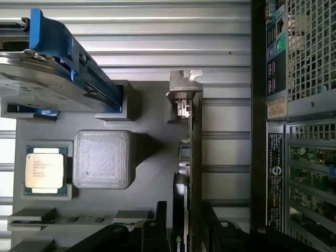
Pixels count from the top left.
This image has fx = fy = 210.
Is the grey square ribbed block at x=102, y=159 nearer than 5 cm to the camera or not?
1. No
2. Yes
1
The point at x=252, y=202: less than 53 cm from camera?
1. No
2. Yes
2
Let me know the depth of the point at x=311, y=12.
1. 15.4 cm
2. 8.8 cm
1
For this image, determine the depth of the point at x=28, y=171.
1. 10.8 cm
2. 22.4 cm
2
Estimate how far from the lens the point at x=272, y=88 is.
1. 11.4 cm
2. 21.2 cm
2
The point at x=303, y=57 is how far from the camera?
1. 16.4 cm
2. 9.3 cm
1
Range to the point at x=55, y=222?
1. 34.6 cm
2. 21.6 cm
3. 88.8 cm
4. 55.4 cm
2
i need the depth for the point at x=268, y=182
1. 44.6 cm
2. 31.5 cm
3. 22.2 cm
3
